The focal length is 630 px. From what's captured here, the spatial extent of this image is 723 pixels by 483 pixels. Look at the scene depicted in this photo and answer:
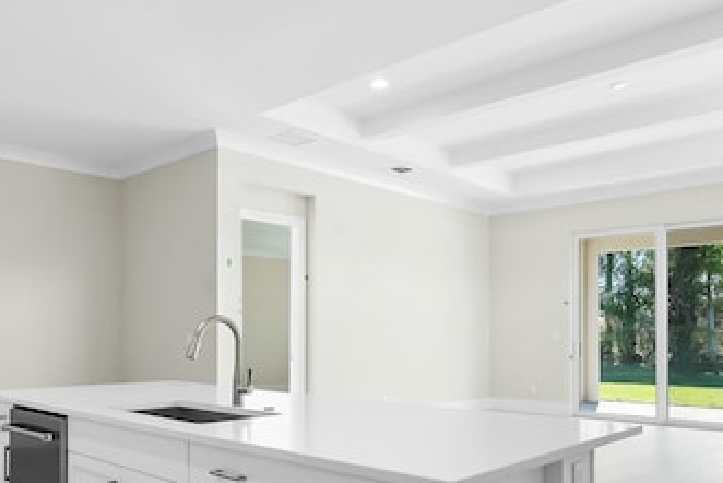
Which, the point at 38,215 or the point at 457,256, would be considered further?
the point at 457,256

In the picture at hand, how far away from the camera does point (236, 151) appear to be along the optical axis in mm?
5858

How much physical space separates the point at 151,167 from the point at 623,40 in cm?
441

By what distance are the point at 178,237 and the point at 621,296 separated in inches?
210

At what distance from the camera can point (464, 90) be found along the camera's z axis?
17.3ft

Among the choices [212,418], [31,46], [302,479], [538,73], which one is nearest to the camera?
[302,479]

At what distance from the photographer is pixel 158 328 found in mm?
6119

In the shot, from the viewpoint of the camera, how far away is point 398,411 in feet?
7.18

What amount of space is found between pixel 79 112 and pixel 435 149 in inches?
139

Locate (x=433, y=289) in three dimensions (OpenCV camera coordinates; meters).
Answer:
(0.89, 0.63, 7.93)

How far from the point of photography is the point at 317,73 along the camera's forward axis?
4.48 meters

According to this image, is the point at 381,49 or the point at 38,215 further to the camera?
the point at 38,215

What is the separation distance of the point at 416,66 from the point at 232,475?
3.77 m

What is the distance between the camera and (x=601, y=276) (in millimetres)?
8129

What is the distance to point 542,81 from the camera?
4.79 m

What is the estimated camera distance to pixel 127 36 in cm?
393

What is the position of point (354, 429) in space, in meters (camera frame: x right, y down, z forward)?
(-0.02, 0.56, 1.81)

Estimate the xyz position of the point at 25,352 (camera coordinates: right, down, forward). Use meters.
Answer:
(-3.28, 1.09, 5.91)

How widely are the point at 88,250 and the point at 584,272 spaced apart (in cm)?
599

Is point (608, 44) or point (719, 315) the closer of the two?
point (608, 44)

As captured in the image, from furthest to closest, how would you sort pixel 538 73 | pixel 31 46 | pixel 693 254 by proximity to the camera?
pixel 693 254, pixel 538 73, pixel 31 46

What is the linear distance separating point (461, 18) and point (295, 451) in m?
2.90

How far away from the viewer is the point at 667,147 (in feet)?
23.2
